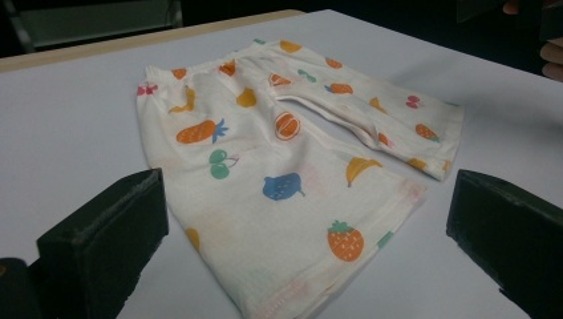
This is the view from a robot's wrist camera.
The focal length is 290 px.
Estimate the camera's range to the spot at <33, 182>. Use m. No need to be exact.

About 0.19 meters.

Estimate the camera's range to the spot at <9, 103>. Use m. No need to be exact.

About 0.26 meters.

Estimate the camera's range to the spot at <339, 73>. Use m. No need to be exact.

About 0.38 meters.

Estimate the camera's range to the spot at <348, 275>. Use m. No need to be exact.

About 0.16 meters.

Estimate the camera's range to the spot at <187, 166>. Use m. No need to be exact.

About 0.22 meters.

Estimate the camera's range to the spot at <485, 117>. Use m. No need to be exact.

About 0.33 meters.

